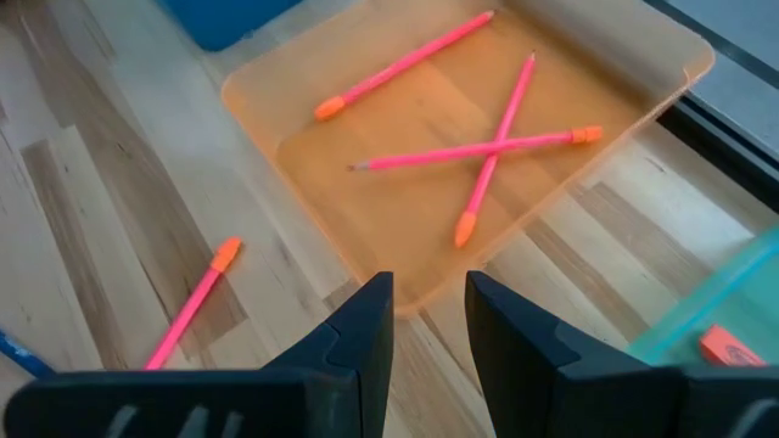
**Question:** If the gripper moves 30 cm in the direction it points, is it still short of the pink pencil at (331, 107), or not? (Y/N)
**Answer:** N

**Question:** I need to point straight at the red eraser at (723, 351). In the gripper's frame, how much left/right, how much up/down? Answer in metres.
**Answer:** right: 0.17, down: 0.09

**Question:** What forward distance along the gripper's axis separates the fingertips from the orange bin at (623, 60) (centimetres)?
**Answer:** 22

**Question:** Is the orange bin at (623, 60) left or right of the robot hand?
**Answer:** right

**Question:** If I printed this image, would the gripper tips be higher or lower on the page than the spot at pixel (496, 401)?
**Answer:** higher

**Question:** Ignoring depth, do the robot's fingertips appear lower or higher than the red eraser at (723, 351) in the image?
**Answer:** higher

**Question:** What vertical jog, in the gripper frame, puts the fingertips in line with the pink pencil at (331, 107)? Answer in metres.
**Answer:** up: 0.03

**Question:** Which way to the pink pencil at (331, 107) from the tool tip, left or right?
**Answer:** left

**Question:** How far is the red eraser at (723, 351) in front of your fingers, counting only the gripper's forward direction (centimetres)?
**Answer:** 8

